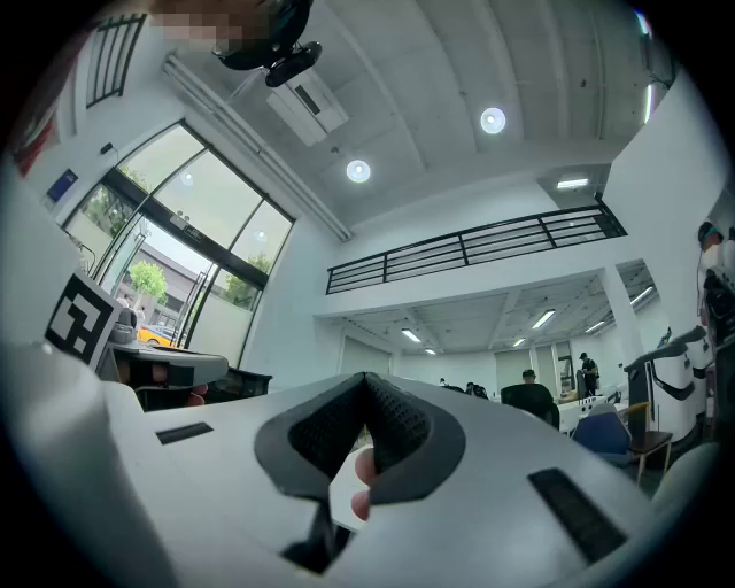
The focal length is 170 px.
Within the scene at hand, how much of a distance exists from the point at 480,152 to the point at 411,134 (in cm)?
170.9

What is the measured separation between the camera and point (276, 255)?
10.855 ft

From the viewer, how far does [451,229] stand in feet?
9.97

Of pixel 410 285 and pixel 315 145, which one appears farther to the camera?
pixel 315 145

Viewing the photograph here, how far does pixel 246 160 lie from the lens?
2521mm

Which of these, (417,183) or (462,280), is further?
(417,183)

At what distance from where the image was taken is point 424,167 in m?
3.56

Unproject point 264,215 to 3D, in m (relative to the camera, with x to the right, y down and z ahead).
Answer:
(-2.164, -1.594, 3.172)

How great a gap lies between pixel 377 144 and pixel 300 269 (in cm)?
328.1

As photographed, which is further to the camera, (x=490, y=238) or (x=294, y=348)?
(x=294, y=348)

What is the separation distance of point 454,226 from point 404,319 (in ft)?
7.25

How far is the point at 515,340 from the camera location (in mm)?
4398

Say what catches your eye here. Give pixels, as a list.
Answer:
- square marker [78,324]

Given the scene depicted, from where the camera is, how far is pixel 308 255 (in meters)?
3.73

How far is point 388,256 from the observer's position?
3.45 m

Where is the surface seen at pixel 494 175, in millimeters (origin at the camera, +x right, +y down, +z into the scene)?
(2631, -2408, 2722)

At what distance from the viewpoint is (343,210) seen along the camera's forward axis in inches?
189.60

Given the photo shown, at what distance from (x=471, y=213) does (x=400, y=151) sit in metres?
2.13
